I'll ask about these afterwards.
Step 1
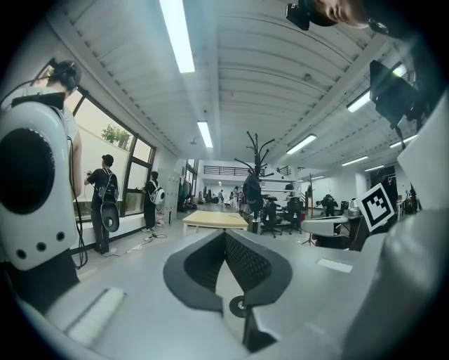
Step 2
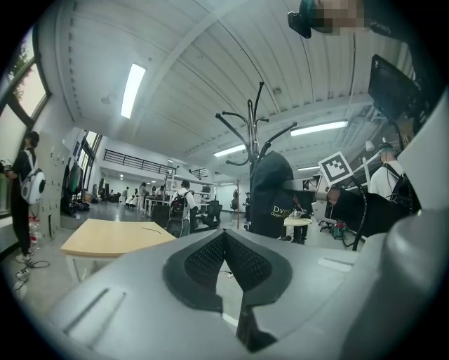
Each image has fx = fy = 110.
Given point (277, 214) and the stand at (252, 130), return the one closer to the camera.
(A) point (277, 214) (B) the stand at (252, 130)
A
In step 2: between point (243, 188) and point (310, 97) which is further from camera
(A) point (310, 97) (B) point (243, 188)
B
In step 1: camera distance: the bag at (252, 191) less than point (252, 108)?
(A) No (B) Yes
B
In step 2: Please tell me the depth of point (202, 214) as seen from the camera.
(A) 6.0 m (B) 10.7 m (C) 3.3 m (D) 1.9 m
C
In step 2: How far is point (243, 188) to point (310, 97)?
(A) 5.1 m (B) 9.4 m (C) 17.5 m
A
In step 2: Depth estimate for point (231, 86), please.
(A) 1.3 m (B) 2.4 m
A
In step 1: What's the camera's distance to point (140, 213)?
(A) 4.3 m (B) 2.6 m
B
